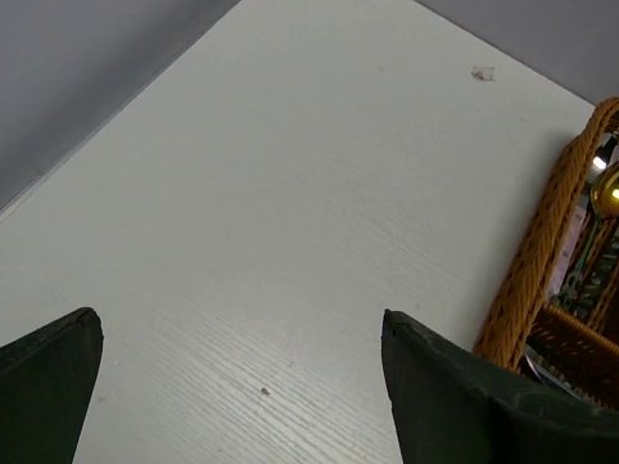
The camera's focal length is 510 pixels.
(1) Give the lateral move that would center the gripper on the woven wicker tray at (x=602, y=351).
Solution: 10.4 in right
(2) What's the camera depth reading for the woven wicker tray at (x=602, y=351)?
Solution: approx. 14.7 in
